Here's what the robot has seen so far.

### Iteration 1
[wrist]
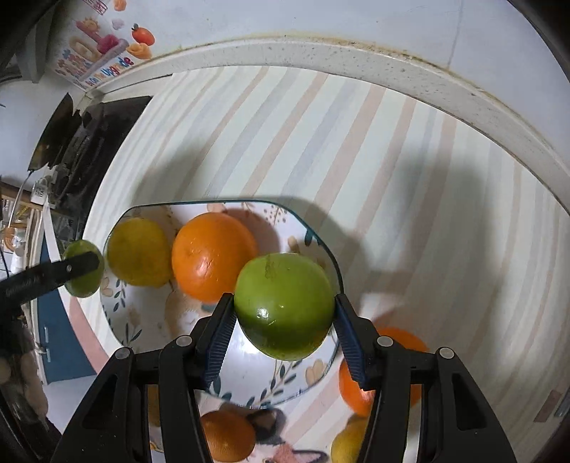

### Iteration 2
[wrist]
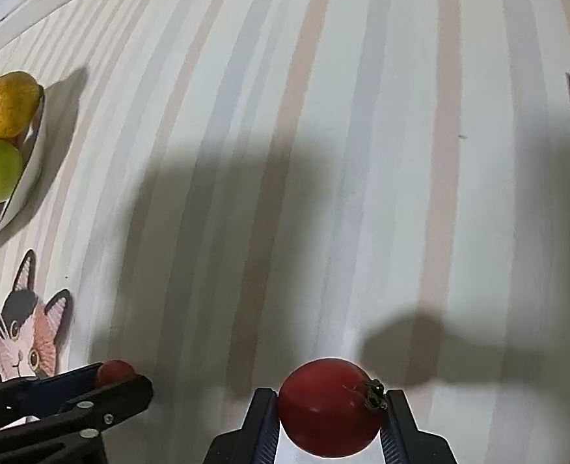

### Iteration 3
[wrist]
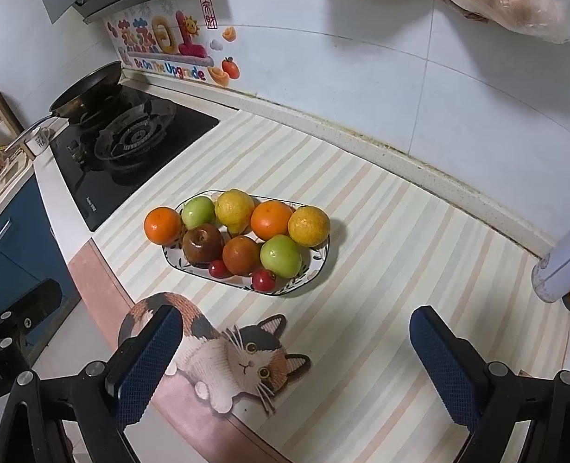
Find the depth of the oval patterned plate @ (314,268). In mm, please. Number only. 397
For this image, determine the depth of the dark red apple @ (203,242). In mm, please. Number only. 396
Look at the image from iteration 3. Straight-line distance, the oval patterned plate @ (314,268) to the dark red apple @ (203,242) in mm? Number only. 161
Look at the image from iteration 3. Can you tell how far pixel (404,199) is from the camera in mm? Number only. 467
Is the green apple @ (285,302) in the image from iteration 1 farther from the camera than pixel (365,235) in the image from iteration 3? no
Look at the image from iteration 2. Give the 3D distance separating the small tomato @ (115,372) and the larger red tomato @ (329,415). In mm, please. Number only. 132
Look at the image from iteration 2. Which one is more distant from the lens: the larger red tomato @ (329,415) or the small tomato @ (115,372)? small tomato
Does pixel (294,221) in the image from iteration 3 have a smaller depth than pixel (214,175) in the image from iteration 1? no
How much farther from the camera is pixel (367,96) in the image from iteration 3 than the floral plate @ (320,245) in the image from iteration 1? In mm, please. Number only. 294
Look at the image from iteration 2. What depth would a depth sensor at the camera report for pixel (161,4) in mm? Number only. 306
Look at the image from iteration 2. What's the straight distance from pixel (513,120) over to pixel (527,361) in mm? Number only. 112
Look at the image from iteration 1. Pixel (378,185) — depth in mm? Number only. 160
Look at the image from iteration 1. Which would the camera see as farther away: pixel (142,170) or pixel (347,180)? pixel (142,170)
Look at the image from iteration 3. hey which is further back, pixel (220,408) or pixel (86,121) pixel (86,121)
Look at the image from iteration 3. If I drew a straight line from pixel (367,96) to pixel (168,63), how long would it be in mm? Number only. 681
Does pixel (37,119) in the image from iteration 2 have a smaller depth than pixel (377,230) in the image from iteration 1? no
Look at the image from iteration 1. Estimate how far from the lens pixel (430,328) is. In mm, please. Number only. 131
